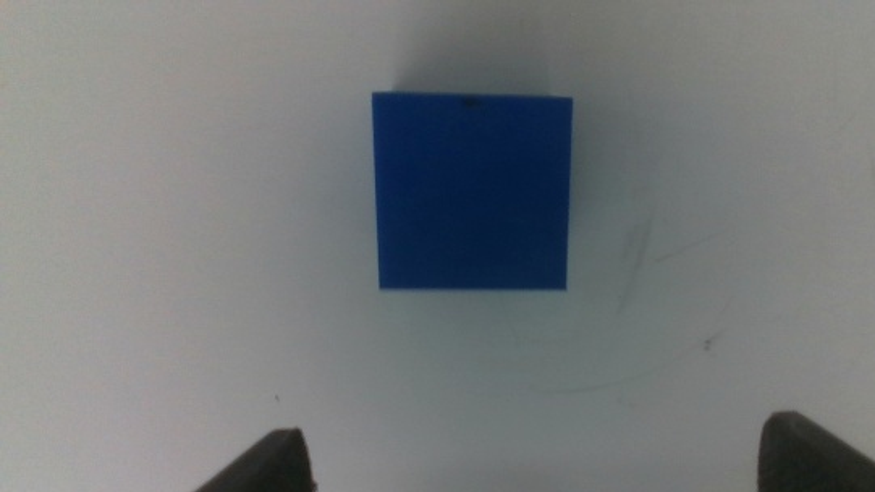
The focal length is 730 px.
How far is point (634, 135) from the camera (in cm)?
24.0
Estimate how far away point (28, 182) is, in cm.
23.0
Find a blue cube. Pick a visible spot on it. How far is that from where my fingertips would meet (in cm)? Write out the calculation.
Where the fingertips would meet: at (541, 482), depth ≈ 11.9 cm
Blue cube: at (471, 191), depth ≈ 19.8 cm
Forward = object depth − fingertip depth = 19.8 − 11.9 = 7.9 cm
Right of the fingertips ≈ -1.6 cm
Down from the fingertips ≈ -5.8 cm
Straight-line distance = √(forward² + right² + down²) = √(7.9² + (-1.6)² + (-5.8)²) = 9.9 cm
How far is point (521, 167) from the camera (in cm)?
19.9
